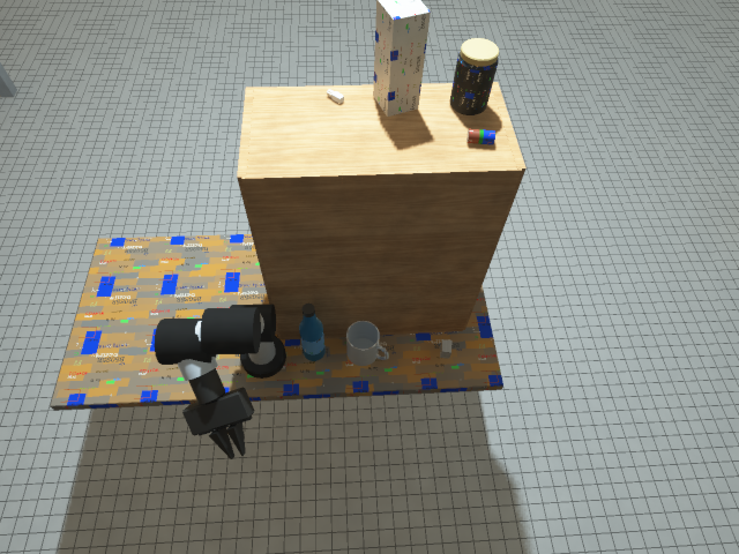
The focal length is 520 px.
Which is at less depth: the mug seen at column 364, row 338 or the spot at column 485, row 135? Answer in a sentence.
Of the spot at column 485, row 135 and the mug seen at column 364, row 338, the one nearer the lens is the spot at column 485, row 135.
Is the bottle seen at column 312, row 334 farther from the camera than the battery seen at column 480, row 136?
Yes.
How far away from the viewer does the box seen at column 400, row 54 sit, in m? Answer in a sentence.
The box seen at column 400, row 54 appears at a camera distance of 0.93 metres.
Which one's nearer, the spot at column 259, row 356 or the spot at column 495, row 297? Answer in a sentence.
Looking at the spot at column 259, row 356 and the spot at column 495, row 297, what sits nearer the lens is the spot at column 259, row 356.
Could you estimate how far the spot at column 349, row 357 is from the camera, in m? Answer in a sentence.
Measured from the camera, the spot at column 349, row 357 is 1.42 metres away.
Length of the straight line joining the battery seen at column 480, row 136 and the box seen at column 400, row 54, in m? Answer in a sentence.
Measured in 3D, the distance from the battery seen at column 480, row 136 to the box seen at column 400, row 54 is 0.21 metres.
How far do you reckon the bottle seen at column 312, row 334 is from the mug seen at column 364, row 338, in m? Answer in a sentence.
From the bottle seen at column 312, row 334 to the mug seen at column 364, row 338 it is 0.21 metres.
